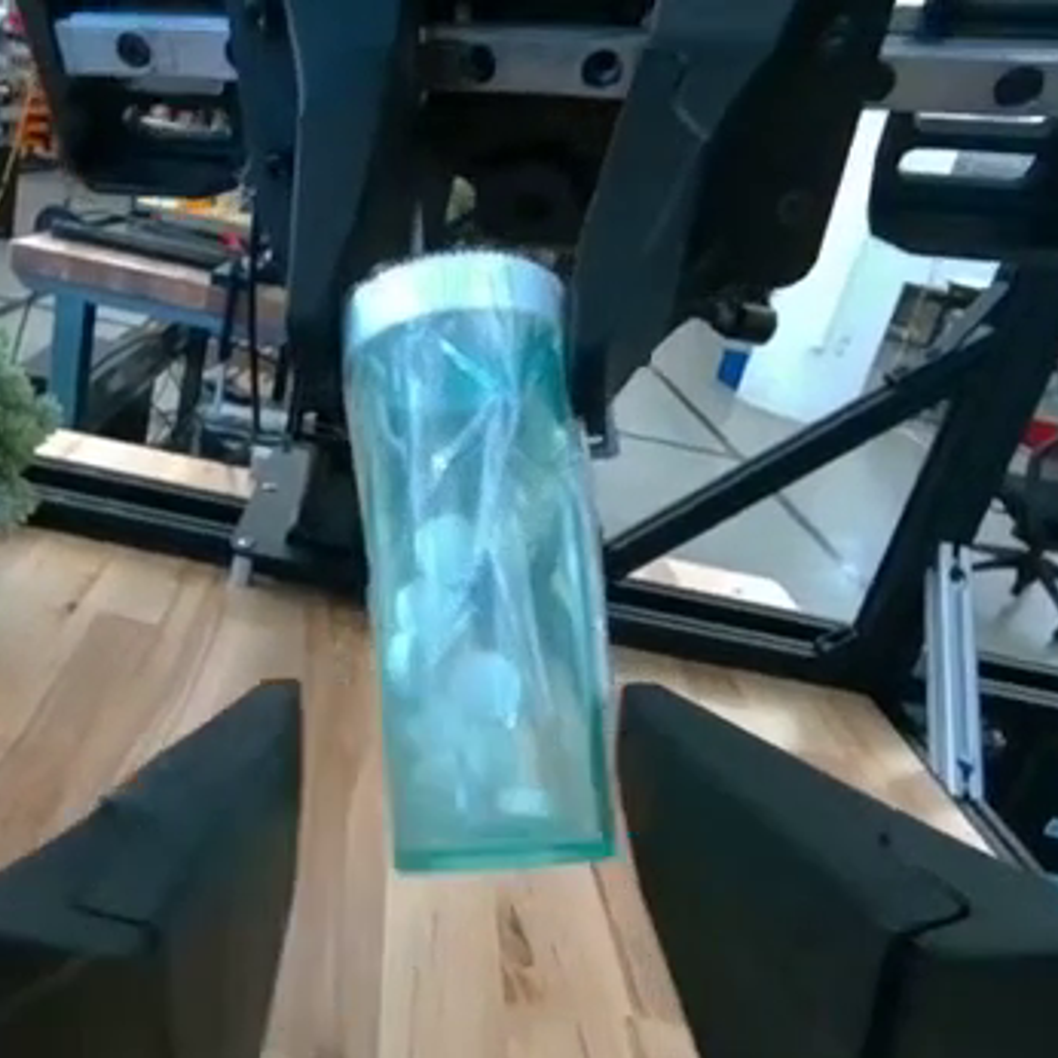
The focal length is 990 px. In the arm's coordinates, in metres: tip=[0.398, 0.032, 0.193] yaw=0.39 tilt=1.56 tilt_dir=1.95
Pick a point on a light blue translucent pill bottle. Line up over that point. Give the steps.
Light blue translucent pill bottle: pixel (472, 567)
Spot straight below the gripper: (481, 731)
Gap right in the picture ≈ -0.005 m
Gap up in the picture ≈ 0.000 m
Picture right, in the arm's axes = (cos(yaw), sin(yaw)) = (cos(0.39), sin(0.39)) = (0.925, 0.380)
Picture up, in the arm's axes = (-sin(yaw), cos(yaw)) = (-0.380, 0.925)
Move = gap right × picture right + gap up × picture up = -0.005 × (0.925, 0.380) + 0.000 × (-0.380, 0.925) = (-0.005, -0.002) m
Target = tip + move = (0.398, 0.032) + (-0.005, -0.002) = (0.393, 0.030) m
Distance to move = √((-0.005)² + (-0.002)²) = 0.005 m
Already lined up (within 0.02 m)? 0.005 < 0.02, so yes
